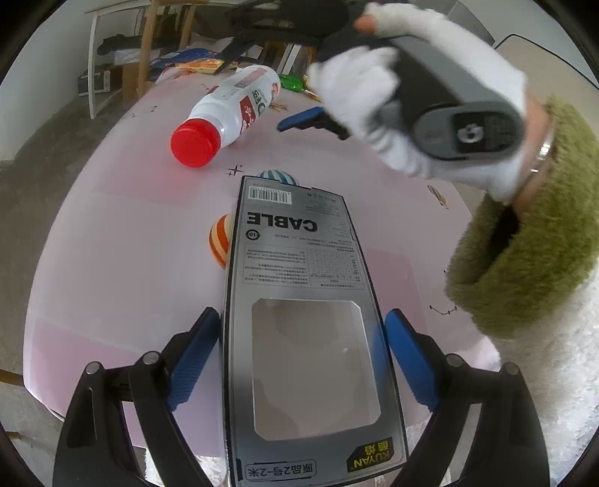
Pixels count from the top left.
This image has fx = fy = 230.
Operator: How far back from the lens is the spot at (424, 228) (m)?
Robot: approx. 0.25 metres
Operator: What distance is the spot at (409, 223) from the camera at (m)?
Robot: approx. 0.24 metres
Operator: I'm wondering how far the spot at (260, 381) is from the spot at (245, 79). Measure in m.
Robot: approx. 0.25 metres
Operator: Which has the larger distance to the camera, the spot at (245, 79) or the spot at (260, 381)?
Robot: the spot at (245, 79)
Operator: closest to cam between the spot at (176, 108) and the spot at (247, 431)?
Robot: the spot at (247, 431)
